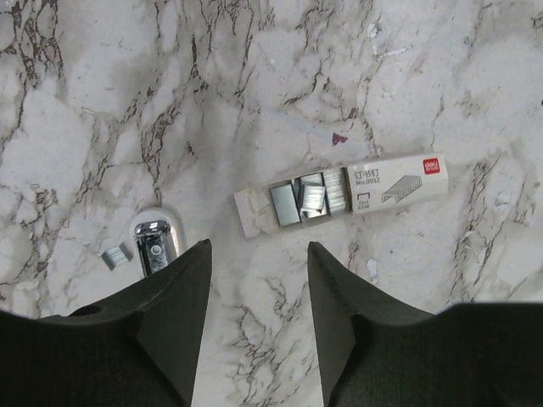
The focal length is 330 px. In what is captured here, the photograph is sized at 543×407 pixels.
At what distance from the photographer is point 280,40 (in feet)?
0.590

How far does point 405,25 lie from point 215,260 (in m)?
0.176

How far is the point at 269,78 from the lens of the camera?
184 millimetres

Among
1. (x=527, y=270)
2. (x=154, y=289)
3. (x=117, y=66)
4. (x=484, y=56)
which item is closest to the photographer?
(x=154, y=289)

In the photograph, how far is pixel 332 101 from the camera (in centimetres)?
19.1

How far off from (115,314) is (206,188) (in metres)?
0.128

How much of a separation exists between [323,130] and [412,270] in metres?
0.113

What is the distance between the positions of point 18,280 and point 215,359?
130 millimetres

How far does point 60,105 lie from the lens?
0.175 m

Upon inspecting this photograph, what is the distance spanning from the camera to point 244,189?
0.646 feet

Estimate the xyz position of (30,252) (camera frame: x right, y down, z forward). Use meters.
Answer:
(-0.142, 0.026, 0.192)

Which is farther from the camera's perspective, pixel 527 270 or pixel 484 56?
pixel 527 270

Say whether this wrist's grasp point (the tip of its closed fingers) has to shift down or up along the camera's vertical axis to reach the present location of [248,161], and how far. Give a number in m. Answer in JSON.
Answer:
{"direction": "up", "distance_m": 0.046}

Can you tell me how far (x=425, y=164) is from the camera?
0.600 feet

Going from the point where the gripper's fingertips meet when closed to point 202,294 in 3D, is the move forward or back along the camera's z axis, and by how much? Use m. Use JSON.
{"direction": "back", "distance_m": 0.020}

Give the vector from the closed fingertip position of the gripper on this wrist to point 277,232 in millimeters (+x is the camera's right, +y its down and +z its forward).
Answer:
(8, -4, 50)

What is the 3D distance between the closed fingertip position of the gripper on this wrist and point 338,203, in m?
0.069

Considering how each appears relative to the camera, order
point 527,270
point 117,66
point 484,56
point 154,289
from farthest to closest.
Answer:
1. point 527,270
2. point 484,56
3. point 117,66
4. point 154,289

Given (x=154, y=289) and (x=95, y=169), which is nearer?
(x=154, y=289)

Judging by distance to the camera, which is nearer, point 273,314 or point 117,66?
point 117,66

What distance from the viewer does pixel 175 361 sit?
0.310 ft

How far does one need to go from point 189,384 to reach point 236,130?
0.129m

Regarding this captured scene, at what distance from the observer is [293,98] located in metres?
0.188

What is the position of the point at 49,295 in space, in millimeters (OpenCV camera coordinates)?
(-136, 53, 199)

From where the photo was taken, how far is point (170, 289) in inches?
3.59

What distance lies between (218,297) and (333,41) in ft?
0.546

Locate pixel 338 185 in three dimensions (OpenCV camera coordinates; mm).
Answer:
(38, -13, 194)
